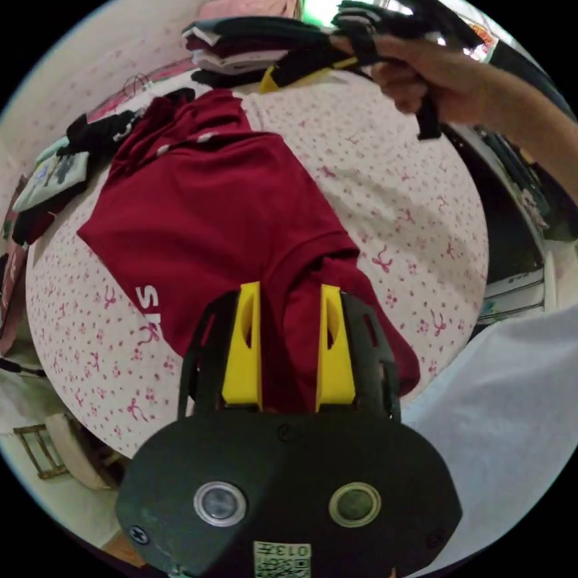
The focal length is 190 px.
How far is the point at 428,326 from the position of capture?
7.81 inches

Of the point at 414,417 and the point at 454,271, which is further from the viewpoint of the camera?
the point at 454,271

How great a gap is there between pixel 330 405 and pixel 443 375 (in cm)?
23.4

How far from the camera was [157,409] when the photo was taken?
16.4cm

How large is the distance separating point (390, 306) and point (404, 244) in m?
0.096

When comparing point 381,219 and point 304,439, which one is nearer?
point 304,439

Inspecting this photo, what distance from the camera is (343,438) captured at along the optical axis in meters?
0.043

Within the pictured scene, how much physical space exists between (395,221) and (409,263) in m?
0.065

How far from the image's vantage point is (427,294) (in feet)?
0.690

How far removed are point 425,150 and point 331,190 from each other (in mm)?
346

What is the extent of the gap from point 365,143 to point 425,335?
356 mm

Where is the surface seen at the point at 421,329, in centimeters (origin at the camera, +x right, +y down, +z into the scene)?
(16.8, 5.1, 19.7)

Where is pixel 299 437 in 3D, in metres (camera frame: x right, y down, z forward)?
(0.003, 0.044, 0.045)

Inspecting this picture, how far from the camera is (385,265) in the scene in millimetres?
216

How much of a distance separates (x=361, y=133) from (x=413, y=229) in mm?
244

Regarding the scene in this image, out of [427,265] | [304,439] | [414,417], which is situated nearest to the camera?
[304,439]

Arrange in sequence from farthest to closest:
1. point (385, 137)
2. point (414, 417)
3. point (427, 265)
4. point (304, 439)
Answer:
point (385, 137) > point (427, 265) > point (414, 417) > point (304, 439)

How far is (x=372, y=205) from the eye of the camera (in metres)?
0.238

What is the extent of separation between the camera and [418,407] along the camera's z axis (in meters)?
0.169

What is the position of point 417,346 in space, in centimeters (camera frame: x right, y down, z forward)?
(15.8, 7.1, 19.2)

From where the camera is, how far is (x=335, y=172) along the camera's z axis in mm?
251

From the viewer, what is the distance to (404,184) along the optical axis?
0.260 m
